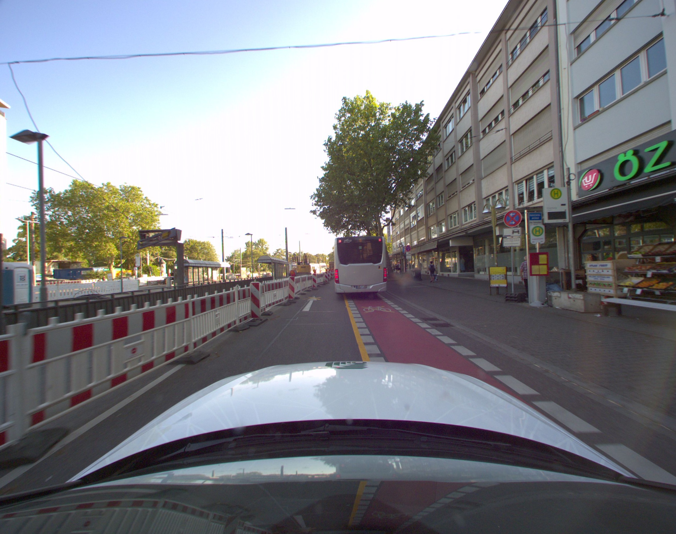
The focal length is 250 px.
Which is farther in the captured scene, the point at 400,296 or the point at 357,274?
the point at 400,296

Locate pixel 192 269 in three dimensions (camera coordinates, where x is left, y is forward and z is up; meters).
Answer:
(18.57, 31.24, -0.53)

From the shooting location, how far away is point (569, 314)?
267 inches

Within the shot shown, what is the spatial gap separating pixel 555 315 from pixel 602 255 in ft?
17.9

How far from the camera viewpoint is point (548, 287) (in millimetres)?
9359

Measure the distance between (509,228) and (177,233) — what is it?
14181mm

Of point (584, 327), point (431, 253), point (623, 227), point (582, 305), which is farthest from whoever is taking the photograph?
point (431, 253)

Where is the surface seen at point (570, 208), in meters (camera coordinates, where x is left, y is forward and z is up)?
(-6.82, 7.57, 1.69)

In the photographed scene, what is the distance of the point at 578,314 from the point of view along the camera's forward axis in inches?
263

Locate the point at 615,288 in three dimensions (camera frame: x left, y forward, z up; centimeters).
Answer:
(-915, 849, -77)

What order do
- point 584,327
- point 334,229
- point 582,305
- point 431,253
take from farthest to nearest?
1. point 334,229
2. point 431,253
3. point 582,305
4. point 584,327

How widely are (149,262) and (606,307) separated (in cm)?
7291

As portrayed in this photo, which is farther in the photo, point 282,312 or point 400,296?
point 400,296

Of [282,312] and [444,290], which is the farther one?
[444,290]

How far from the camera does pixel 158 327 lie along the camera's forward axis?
3671 mm

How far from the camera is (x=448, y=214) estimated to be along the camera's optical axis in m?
23.6

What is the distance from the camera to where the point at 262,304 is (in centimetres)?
806

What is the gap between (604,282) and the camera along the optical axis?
887 centimetres

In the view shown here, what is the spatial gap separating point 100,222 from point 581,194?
54.5 metres

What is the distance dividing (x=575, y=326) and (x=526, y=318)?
1.07 m

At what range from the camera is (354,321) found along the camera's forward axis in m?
7.38

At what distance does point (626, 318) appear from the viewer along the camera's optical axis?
606 cm

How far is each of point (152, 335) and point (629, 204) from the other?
11298mm
